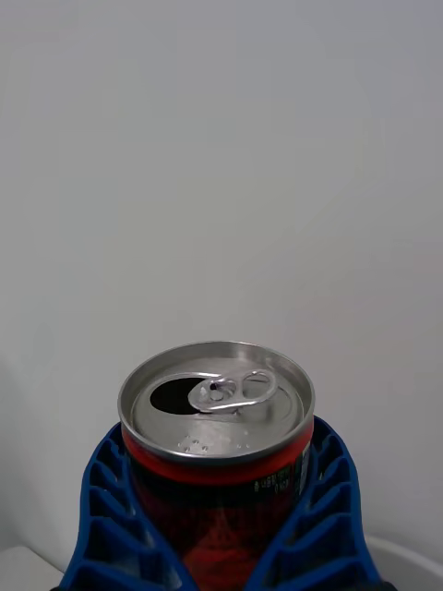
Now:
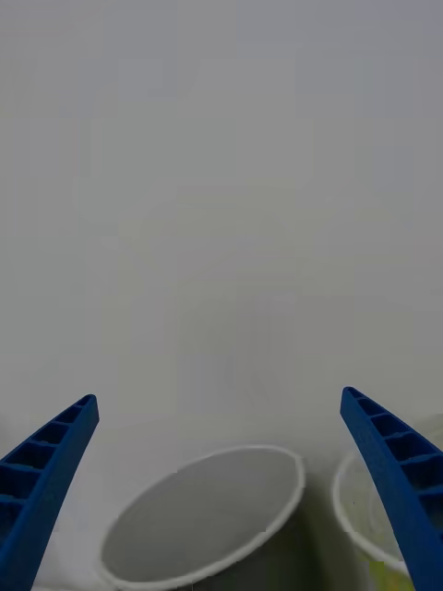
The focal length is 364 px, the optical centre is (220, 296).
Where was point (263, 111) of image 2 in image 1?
out of view
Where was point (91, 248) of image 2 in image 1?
[127, 125]
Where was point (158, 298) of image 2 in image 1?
[242, 228]
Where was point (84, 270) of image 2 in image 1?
[113, 165]
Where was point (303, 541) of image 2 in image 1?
out of view
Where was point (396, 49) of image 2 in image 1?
out of view
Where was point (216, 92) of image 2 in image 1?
out of view
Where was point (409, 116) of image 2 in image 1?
out of view
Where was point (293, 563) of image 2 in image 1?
out of view
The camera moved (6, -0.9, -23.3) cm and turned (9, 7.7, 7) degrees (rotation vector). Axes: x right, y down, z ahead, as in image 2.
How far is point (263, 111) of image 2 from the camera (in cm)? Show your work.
Match in image 1: out of view, so can't triangulate
Estimated depth ≈ 39.2 cm
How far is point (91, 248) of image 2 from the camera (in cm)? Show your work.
Match in image 1: (127, 125)
Lens distortion: small
Without the rotation = (127, 125) rotated by (-9, -7.7, -7) degrees = (63, 199)
Parallax in y = 199 - 248 = -49 px
Pixels from centre = 199 - 296 = -97 px
Depth = (focal length × move down - pixels from centre × move ahead) / parallax = (364 × (-0.9) - (-97) × (-23.3)) / (-49) = (-327.6 - 2260.1) / (-49) = -2587.7 / (-49) = 52.8 cm
